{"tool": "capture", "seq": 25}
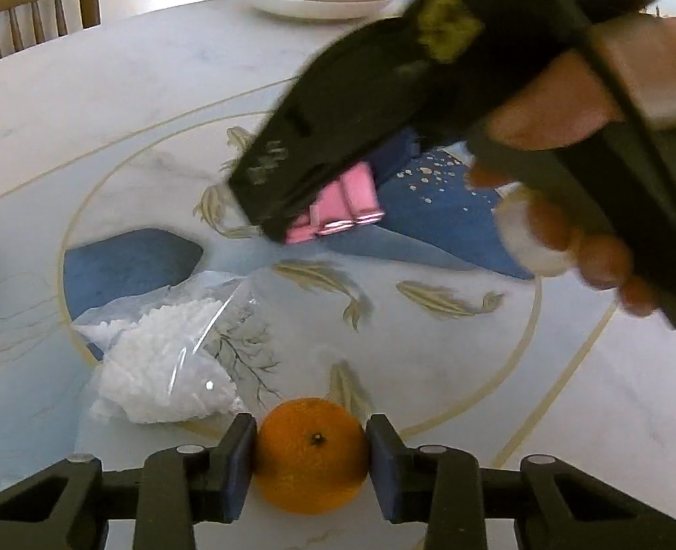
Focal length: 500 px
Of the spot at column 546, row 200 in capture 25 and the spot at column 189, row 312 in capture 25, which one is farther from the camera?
spot at column 189, row 312 in capture 25
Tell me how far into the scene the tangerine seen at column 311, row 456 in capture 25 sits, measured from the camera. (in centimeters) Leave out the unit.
12.9
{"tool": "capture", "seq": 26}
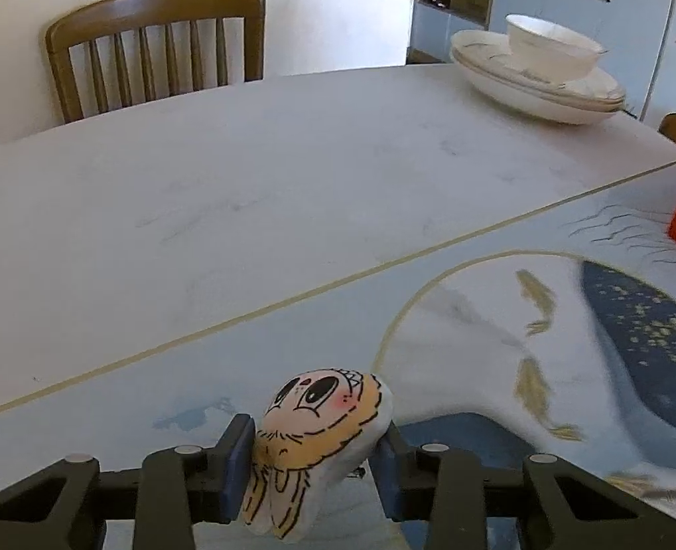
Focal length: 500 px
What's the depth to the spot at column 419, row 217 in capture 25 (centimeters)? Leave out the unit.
26.7
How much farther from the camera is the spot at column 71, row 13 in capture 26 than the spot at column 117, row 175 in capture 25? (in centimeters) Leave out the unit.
50.6
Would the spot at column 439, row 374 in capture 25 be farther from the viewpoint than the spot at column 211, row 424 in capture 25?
yep
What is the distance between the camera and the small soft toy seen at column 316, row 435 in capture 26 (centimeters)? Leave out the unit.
12.7
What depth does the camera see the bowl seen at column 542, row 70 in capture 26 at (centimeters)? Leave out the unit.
46.3
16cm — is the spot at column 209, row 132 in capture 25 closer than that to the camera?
nope
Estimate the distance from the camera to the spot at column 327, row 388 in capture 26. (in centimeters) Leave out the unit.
13.8
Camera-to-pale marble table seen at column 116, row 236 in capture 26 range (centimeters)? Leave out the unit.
28.7
